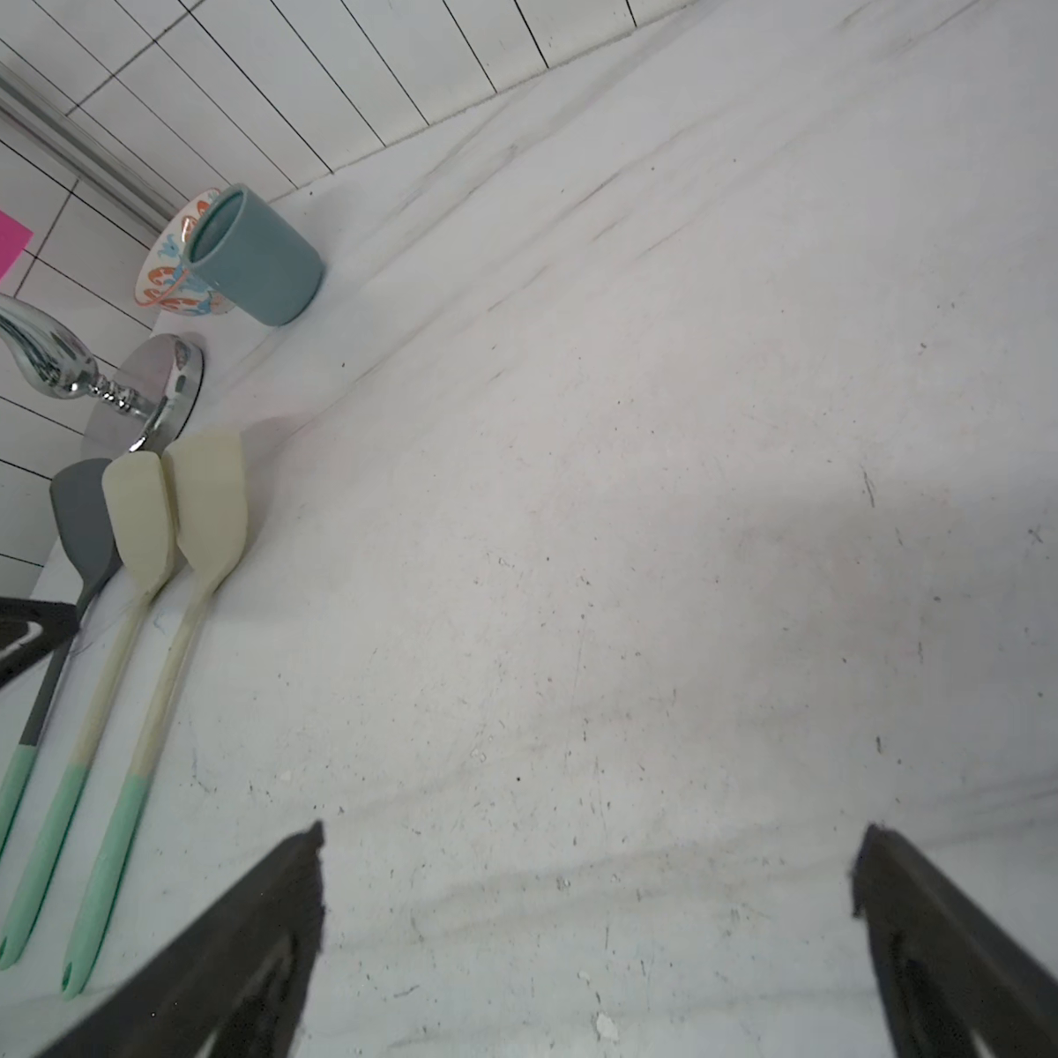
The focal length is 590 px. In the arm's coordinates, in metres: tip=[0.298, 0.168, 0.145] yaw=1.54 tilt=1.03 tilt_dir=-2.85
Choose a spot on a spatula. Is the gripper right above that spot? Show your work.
Spatula: pixel (204, 460)
Spot straight below the gripper: (768, 868)
Error right in the image ≈ -0.340 m
Error up in the image ≈ 0.224 m
Image right, in the arm's axes = (cos(yaw), sin(yaw)) = (cos(1.54), sin(1.54)) = (0.031, 1.000)
Image up, in the arm's axes = (-sin(yaw), cos(yaw)) = (-1.000, 0.031)
Move = error right × image right + error up × image up = -0.340 × (0.031, 1.000) + 0.224 × (-1.000, 0.031) = (-0.235, -0.333) m
New position = tip + move = (0.298, 0.168) + (-0.235, -0.333) = (0.063, -0.165) m
Length of the move = √((-0.235)² + (-0.333)²) = 0.408 m
Lined up (within 0.02 m)? 0.408 ≥ 0.02, so no
